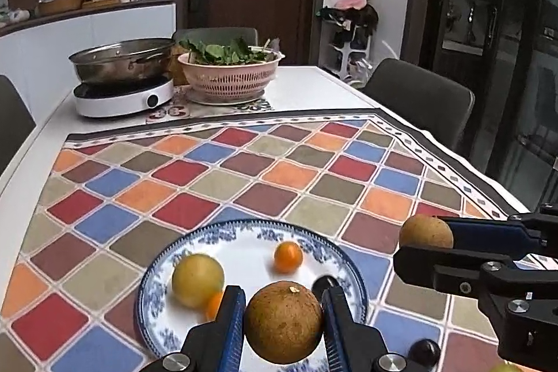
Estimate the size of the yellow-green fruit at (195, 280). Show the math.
Actual size ≈ 4.9 cm
Edge pixels: (177, 299), (215, 260)
Apparent size = sqrt((215 - 177)^2 + (299 - 260)^2) = 54 px
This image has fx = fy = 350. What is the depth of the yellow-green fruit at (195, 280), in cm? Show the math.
Depth = focal length * actual size / apparent size = 350 * 4.9 / 54 = 31.8 cm
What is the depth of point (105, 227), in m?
0.410
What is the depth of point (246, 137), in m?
0.649
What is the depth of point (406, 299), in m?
0.342
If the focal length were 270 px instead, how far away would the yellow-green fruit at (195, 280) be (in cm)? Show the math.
Depth = focal length * actual size / apparent size = 270 * 4.9 / 54 = 24.5 cm
